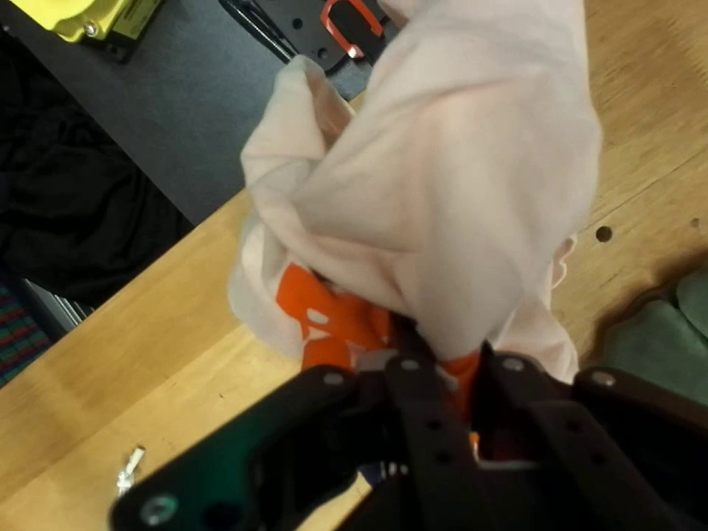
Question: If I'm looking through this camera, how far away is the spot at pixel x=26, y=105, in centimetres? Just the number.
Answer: 123.0

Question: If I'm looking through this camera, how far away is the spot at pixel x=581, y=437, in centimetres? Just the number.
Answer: 9.6

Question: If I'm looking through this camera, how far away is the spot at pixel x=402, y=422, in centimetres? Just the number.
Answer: 9.8

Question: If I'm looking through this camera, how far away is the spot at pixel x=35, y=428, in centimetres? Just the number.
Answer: 39.4

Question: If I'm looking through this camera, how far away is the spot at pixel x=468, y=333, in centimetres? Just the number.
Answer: 13.8

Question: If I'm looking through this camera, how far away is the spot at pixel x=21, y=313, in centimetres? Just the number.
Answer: 118.5

